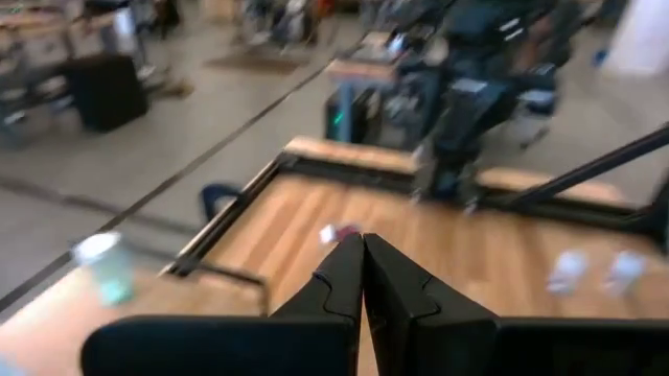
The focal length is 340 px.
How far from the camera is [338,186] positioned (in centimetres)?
72.9

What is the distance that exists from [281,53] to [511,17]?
17.556ft

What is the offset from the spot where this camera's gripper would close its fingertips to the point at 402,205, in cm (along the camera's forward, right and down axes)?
(56.7, 12.2, 1.0)

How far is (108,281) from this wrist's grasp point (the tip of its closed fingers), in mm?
274

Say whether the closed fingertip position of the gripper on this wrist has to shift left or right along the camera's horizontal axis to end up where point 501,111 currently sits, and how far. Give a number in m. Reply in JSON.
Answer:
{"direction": "right", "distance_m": 0.190}

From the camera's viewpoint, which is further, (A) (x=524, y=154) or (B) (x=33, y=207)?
(A) (x=524, y=154)

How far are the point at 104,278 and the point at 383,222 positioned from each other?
447 mm

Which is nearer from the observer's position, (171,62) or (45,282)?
(45,282)

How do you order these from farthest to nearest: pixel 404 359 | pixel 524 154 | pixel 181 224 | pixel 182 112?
pixel 182 112 → pixel 524 154 → pixel 181 224 → pixel 404 359

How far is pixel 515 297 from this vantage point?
0.488 metres

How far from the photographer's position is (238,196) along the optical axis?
646 mm

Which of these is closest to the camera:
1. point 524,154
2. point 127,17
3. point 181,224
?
point 181,224

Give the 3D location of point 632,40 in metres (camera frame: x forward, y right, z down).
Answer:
(3.875, 3.424, -1.741)

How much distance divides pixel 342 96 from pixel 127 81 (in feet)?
7.563

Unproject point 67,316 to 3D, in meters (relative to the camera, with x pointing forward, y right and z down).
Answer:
(0.285, -0.229, 0.107)

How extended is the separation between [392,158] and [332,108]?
1.391m

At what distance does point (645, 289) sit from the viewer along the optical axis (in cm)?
50.2

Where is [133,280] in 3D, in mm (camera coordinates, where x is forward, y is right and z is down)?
(313, -189, 84)

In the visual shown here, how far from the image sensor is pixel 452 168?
65.0cm

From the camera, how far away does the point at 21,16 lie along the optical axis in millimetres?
2506

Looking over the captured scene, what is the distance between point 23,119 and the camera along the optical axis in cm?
308.0

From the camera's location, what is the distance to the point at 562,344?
3.6 cm

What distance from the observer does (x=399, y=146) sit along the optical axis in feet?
7.690

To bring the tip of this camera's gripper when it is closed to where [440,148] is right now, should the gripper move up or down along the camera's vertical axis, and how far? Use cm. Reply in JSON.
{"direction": "up", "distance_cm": 9.8}

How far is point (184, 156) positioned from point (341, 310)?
2.777 meters

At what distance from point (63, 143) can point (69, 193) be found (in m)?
0.875

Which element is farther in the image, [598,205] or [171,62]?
[171,62]
